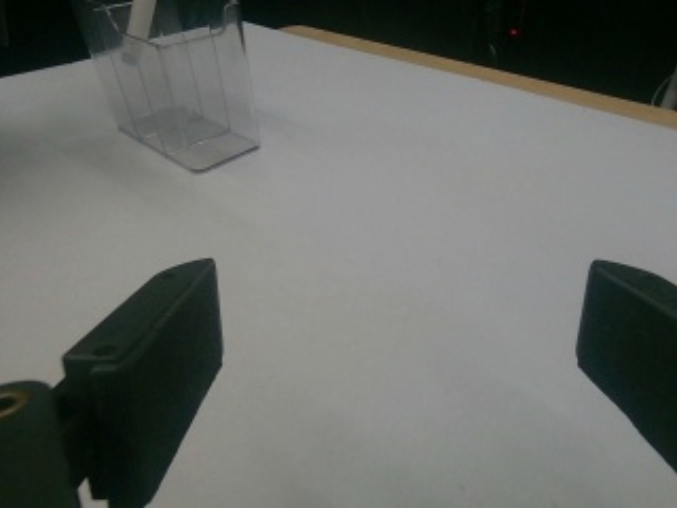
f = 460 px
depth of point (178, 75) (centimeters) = 29.2
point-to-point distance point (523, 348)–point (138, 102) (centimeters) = 30.1
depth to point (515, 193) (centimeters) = 29.6
